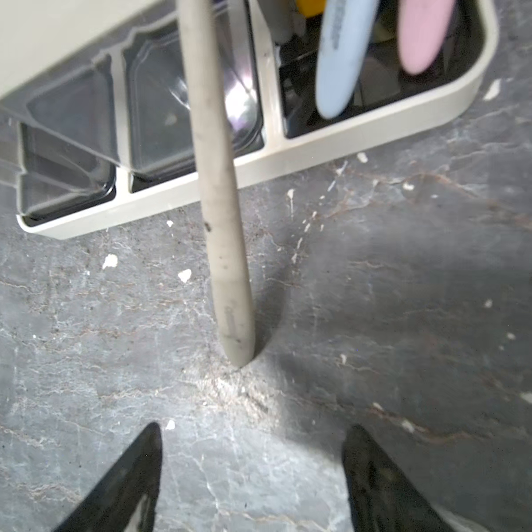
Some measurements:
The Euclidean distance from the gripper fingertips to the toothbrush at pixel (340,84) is 10.6 cm.
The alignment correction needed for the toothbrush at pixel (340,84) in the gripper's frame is 2.4 cm to the right and 9.4 cm up.
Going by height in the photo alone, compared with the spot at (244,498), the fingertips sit higher.
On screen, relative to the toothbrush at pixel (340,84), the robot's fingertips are lower.
